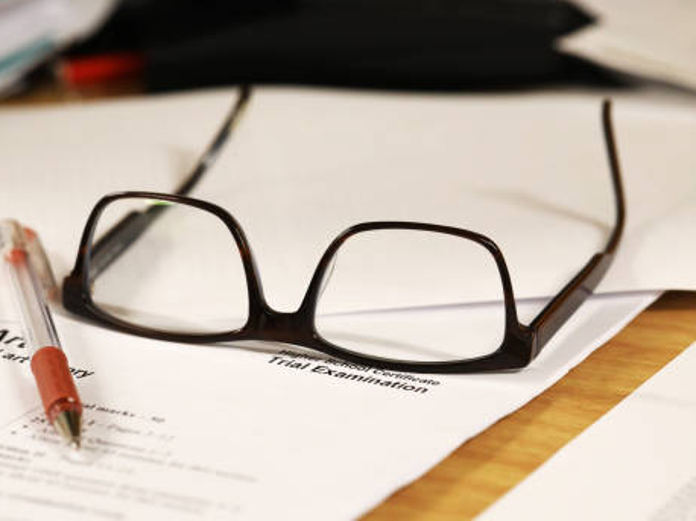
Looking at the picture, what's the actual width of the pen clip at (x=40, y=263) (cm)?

0.6 cm

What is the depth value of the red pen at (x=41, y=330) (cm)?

That's 43.3 cm.

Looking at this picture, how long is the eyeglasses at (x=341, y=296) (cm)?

Somewhere around 14.5 cm.

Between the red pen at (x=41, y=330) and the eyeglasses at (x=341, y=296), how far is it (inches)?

They're about 3.3 in apart.

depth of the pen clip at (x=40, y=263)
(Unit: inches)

Close to 18.4 in.

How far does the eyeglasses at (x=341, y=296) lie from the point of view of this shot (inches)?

The camera is 17.6 in from the eyeglasses at (x=341, y=296).

